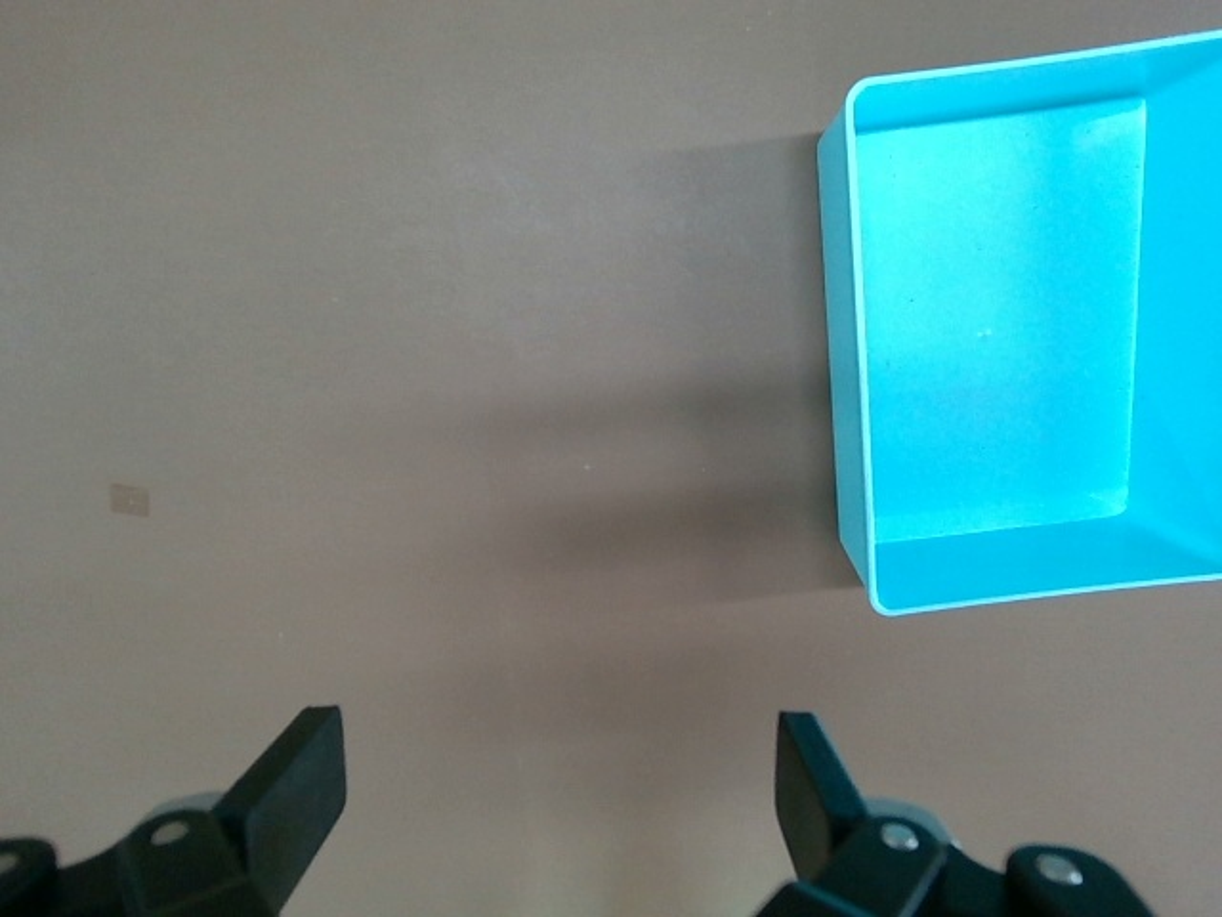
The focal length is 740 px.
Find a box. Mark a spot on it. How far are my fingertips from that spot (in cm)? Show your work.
Where the fingertips would meet: at (567, 730), depth ≈ 16.4 cm
Box: at (1024, 209), depth ≈ 51.1 cm
Ahead = object depth - fingertip depth = 51.1 - 16.4 = 34.7 cm
Right of the fingertips ≈ 29.6 cm
Down from the fingertips ≈ -23.6 cm
Total distance = √(ahead² + right² + down²) = √(34.7² + 29.6² + (-23.6)²) = 51.4 cm
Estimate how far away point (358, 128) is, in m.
0.50
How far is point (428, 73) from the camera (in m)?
0.49
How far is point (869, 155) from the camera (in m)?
0.50
